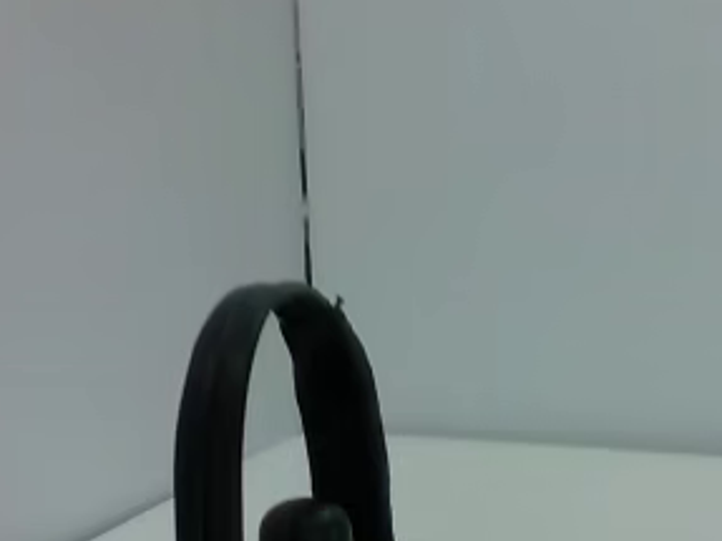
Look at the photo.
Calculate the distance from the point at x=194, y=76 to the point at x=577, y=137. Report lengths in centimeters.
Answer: About 19.6 cm.
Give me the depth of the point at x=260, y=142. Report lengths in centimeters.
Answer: About 80.7 cm.
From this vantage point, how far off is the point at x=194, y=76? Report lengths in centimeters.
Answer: About 74.9 cm.
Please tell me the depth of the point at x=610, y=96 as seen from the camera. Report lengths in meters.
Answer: About 0.783 m.
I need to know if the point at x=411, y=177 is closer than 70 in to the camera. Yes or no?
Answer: Yes.
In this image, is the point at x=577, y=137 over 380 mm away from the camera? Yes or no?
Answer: Yes.
